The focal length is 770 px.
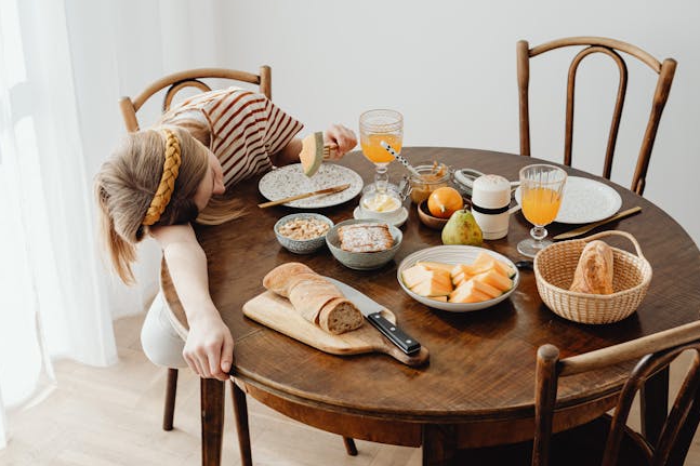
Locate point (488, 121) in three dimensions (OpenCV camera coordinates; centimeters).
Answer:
(49, -40, 275)

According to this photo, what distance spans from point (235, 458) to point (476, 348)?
113cm

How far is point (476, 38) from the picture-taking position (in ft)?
8.75

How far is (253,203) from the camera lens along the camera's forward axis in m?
1.80

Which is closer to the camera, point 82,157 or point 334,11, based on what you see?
point 82,157

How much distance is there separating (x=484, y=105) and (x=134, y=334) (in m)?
1.47

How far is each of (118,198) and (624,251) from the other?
0.97 metres

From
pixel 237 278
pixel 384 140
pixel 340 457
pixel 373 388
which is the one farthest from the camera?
pixel 340 457

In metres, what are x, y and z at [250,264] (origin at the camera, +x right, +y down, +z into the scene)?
(-0.20, 0.06, 1.53)

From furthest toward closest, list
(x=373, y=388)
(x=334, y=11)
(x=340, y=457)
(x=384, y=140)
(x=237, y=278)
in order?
(x=334, y=11) > (x=340, y=457) > (x=384, y=140) > (x=237, y=278) > (x=373, y=388)

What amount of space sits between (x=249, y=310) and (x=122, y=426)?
115 centimetres

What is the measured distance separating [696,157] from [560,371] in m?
1.76

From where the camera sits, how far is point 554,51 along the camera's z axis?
2.55 metres

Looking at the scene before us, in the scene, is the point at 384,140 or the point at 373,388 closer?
the point at 373,388

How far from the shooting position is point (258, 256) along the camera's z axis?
5.11 ft

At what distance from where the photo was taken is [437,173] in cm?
179

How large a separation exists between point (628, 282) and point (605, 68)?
133cm

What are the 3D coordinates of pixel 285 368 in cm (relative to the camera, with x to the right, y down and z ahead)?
(-10, 21, 122)

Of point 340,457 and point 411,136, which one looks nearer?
point 340,457

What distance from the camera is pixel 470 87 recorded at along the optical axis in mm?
2744

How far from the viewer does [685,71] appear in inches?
94.6

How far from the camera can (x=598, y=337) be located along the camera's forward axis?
4.18 ft

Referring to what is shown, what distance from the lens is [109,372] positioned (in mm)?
2532
